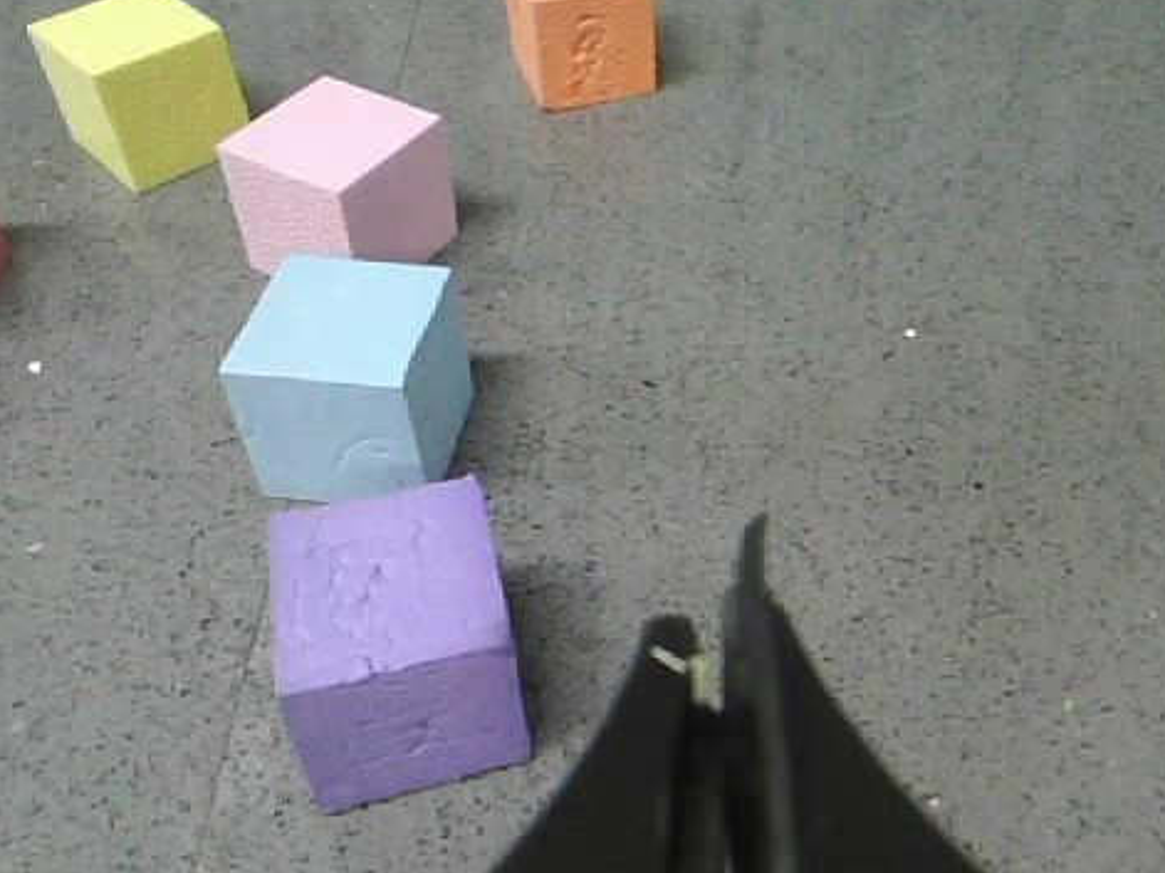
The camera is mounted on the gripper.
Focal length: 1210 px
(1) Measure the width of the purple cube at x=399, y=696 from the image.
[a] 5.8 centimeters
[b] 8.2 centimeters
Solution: [a]
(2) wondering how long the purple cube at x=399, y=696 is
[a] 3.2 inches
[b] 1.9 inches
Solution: [a]
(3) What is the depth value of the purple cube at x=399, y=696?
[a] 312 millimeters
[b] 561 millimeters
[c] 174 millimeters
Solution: [a]
